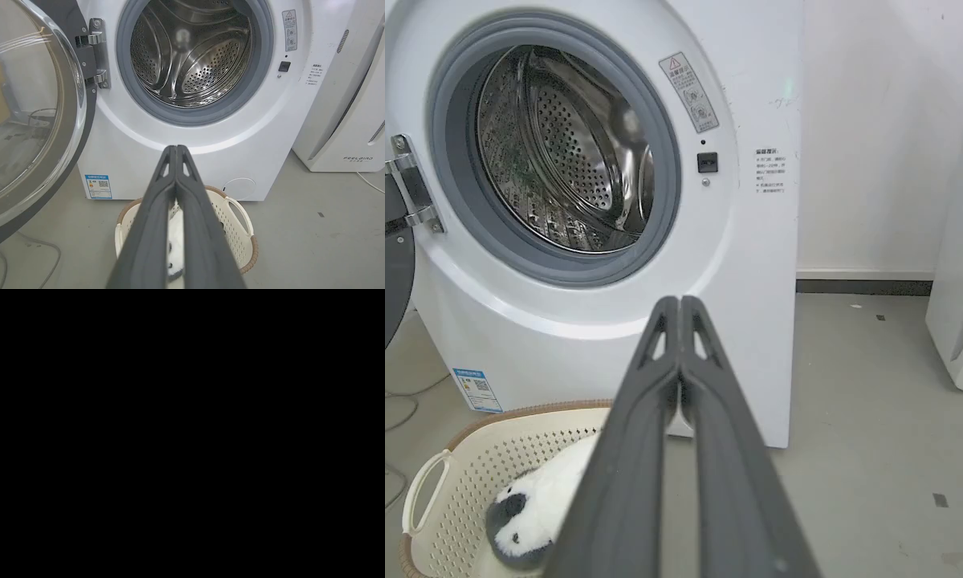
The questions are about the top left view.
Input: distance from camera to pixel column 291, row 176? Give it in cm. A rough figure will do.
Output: 89 cm
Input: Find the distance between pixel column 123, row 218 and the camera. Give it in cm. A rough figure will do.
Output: 46 cm
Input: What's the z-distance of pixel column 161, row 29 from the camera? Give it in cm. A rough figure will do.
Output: 70 cm
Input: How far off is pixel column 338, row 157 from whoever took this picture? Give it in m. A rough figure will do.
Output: 0.86 m
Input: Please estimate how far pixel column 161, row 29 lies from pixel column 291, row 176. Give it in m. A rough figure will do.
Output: 0.81 m
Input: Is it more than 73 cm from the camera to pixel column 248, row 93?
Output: no
